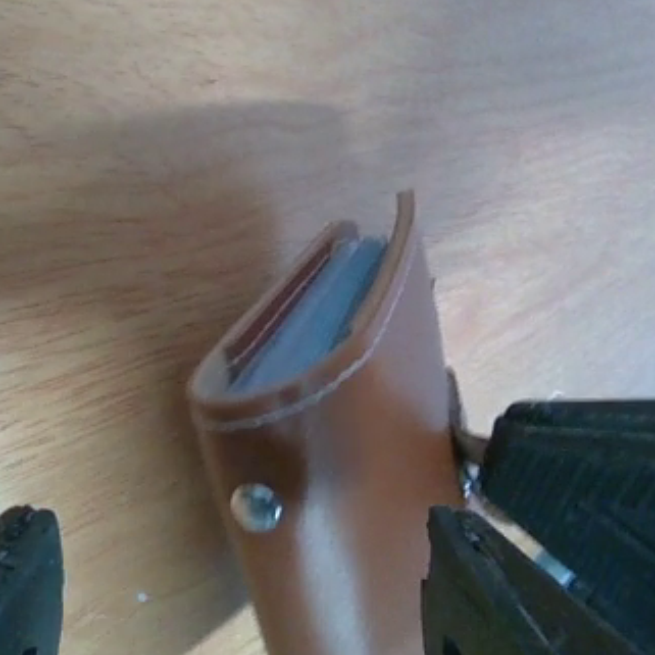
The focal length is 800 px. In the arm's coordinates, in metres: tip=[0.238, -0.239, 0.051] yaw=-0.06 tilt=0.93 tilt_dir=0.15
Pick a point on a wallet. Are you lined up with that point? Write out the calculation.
Wallet: at (321, 407)
Where the gripper would land if lowered vertically: (17, 443)
Error right in the picture ≈ 0.012 m
Error up in the picture ≈ 0.015 m
Picture right, in the arm's axes = (cos(yaw), sin(yaw)) = (cos(-0.06), sin(-0.06)) = (0.998, -0.060)
Picture up, in the arm's axes = (-sin(yaw), cos(yaw)) = (0.060, 0.998)
Move = error right × picture right + error up × picture up = 0.012 × (0.998, -0.060) + 0.015 × (0.060, 0.998) = (0.013, 0.014) m
Target = tip + move = (0.238, -0.239) + (0.013, 0.014) = (0.251, -0.225) m
Distance to move = √(0.013² + 0.014²) = 0.019 m
Lined up (within 0.02 m)? 0.019 < 0.02, so yes
